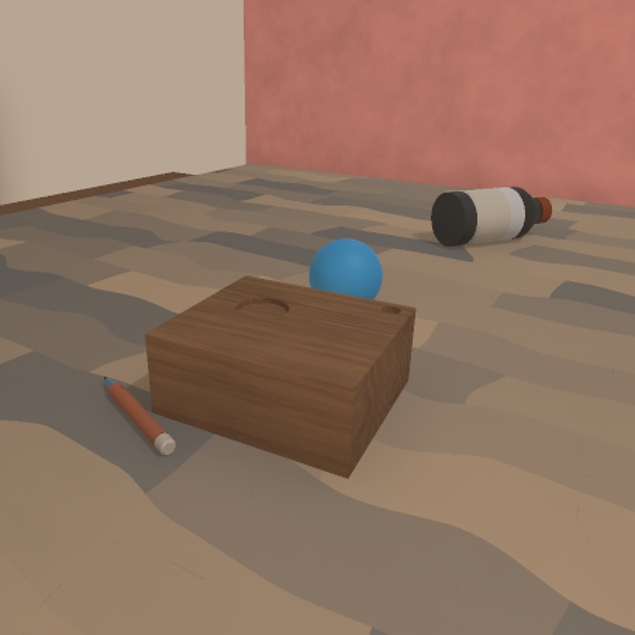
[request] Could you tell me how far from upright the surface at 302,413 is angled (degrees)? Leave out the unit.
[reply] 0
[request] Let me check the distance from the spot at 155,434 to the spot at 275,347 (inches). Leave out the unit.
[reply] 3
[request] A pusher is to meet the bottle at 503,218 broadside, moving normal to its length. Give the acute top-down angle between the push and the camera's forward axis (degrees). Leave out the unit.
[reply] 25
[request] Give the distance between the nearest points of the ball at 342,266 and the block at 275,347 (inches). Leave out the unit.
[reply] 2
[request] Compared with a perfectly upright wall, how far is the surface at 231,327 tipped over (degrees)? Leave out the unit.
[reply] 90
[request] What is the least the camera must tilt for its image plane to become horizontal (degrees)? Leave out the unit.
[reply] 66
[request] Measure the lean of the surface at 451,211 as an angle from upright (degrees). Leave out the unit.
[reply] 0
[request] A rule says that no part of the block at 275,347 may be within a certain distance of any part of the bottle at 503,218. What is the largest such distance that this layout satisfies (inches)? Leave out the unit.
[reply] 11
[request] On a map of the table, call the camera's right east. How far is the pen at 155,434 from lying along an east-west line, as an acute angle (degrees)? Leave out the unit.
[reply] 50
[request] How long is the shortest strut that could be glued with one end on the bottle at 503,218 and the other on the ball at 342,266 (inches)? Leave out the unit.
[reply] 7
